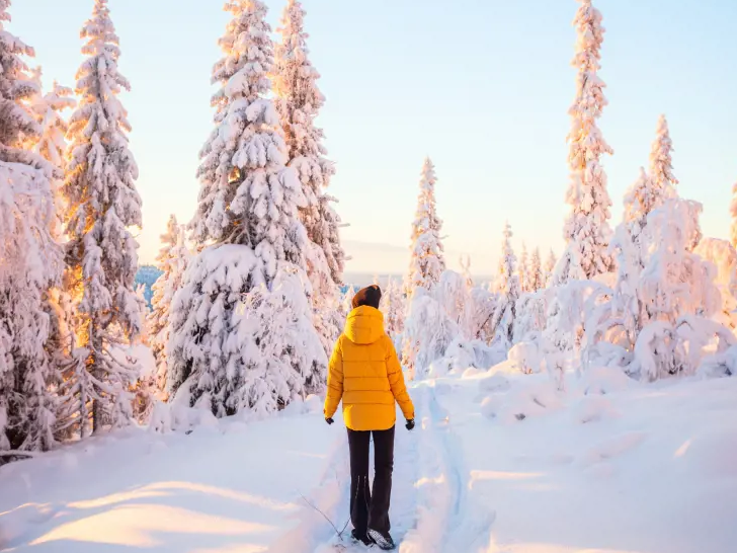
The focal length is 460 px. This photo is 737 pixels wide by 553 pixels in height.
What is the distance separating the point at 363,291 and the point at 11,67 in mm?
11586

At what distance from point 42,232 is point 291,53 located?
10.5 m

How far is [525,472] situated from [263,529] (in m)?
3.17

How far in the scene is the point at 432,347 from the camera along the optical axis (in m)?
23.8

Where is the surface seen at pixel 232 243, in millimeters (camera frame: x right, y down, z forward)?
(-3884, -940, 12982)

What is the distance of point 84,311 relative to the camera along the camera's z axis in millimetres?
11284

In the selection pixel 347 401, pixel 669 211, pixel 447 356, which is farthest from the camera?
pixel 447 356

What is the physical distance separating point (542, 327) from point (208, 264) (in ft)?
60.4

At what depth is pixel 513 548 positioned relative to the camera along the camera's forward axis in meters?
3.89

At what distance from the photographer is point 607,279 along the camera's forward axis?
474 inches

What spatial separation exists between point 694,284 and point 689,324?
1169mm

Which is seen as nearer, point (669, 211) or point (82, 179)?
point (669, 211)

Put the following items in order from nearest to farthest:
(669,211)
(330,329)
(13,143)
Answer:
(669,211)
(13,143)
(330,329)

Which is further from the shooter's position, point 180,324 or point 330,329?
point 330,329

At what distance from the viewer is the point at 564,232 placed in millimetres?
20419

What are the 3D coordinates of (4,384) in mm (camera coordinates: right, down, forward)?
(-7676, 2271, 9675)

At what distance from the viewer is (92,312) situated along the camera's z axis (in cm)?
1144

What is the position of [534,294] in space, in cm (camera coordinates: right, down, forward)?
(810, 86, 2226)

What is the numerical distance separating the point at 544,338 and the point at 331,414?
1007 centimetres

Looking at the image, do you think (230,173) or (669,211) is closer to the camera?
(669,211)

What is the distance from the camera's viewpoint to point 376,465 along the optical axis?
4.70 meters

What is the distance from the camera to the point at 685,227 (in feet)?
30.0

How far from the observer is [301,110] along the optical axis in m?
16.2
